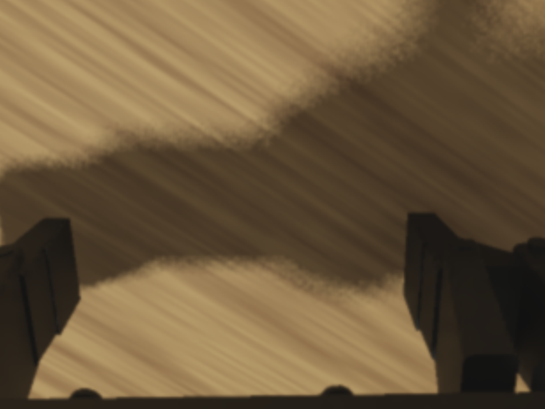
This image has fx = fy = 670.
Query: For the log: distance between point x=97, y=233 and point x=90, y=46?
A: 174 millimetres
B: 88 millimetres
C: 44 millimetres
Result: C
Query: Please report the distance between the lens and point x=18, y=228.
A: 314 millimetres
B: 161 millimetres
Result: B
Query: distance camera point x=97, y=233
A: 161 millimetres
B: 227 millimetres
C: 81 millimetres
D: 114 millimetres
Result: A
